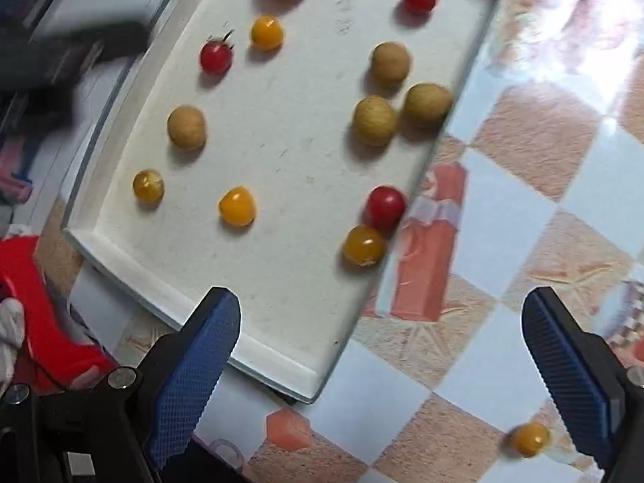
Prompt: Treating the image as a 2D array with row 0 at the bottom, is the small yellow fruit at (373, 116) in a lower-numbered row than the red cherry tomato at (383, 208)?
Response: no

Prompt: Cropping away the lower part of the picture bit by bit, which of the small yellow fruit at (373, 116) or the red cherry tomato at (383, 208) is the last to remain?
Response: the small yellow fruit

